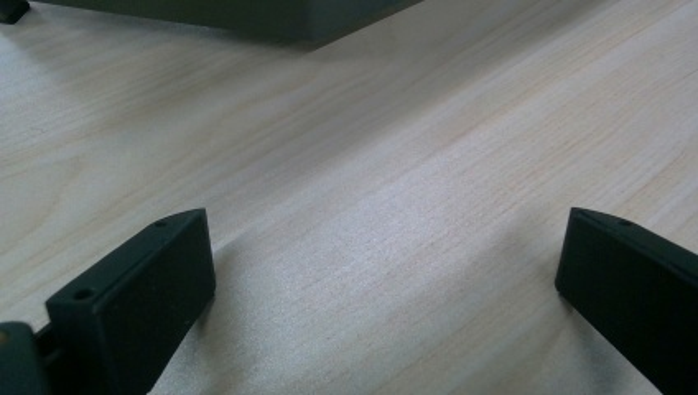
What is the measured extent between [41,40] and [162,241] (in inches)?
8.24

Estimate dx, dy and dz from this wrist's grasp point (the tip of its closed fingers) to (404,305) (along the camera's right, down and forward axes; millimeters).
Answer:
(9, 29, 7)

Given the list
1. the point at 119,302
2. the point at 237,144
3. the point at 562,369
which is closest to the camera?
the point at 119,302

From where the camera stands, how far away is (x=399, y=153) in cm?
15.0

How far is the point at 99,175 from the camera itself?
154mm

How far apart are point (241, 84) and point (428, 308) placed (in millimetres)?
136

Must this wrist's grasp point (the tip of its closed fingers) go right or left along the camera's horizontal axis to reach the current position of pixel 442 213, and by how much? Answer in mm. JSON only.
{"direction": "right", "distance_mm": 26}

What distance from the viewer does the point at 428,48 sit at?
18.5cm

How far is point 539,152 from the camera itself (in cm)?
15.0

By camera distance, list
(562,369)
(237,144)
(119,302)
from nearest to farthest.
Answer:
(119,302) < (562,369) < (237,144)

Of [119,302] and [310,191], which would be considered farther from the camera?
[310,191]

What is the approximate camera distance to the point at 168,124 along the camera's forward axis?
0.166 metres

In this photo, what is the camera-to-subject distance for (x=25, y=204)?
5.81 inches

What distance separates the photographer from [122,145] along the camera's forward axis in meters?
0.161

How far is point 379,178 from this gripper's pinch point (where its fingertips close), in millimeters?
35

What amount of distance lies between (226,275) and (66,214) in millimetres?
76

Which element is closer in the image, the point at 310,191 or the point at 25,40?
the point at 310,191

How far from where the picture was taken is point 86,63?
19.2cm

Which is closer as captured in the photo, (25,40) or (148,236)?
(148,236)

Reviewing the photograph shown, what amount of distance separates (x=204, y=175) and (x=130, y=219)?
0.109 ft

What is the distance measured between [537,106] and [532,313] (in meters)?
0.095

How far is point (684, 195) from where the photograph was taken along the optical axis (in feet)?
0.457

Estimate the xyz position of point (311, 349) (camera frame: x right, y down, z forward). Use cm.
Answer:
(-1.2, 4.9, 11.4)

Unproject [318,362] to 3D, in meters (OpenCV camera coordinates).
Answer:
(-0.010, 0.052, 0.112)

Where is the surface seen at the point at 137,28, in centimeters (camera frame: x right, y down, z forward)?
(-12.3, -9.8, 20.5)

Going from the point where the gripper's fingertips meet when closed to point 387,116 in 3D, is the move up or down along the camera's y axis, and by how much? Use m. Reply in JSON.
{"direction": "up", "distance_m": 0.044}

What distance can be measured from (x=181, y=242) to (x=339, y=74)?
0.408 feet
